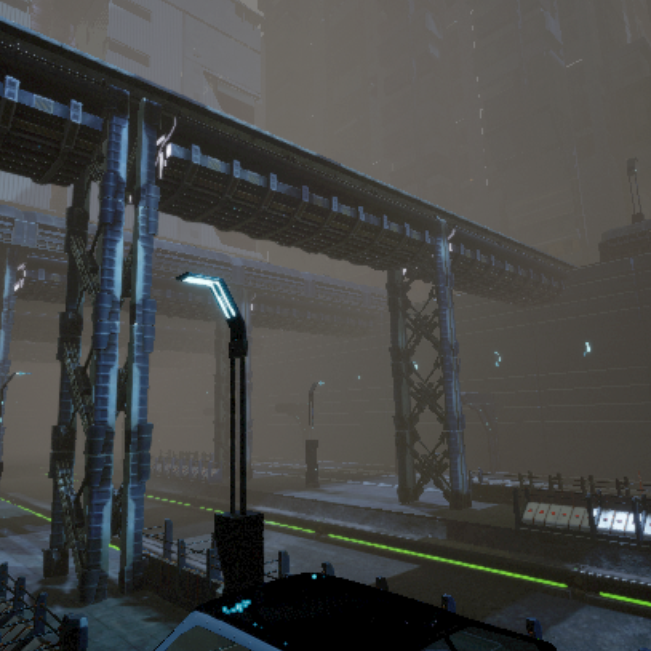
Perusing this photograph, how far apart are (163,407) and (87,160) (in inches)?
2300

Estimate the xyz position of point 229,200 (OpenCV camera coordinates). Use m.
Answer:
(-2.93, -3.81, 15.51)

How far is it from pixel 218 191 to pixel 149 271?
3.78 meters

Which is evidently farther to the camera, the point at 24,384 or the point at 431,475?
the point at 24,384

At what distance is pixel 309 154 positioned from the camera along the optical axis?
1651 cm

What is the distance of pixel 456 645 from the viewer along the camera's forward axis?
4.25 meters

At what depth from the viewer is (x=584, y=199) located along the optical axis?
4516cm

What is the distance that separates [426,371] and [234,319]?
31896mm

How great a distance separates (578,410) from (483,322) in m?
8.01

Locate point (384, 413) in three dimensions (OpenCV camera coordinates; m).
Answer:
(4.58, 6.81, 39.92)

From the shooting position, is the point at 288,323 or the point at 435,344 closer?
the point at 435,344

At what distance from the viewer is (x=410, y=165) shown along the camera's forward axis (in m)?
56.0

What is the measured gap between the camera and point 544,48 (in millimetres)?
46010

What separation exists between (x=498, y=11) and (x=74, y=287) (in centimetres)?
5215

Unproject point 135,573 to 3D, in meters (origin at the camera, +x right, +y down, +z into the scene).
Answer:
(-4.23, 5.49, 11.34)

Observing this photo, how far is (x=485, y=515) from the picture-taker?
19.0 meters

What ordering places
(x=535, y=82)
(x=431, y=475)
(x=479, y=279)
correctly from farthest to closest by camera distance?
(x=535, y=82) → (x=479, y=279) → (x=431, y=475)

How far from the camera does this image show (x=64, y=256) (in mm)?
25516

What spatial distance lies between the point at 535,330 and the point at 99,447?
27.5 meters

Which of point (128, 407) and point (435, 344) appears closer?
point (128, 407)

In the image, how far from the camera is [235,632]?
339cm

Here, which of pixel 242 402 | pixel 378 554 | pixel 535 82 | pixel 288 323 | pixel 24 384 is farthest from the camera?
pixel 24 384

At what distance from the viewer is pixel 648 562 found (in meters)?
13.9
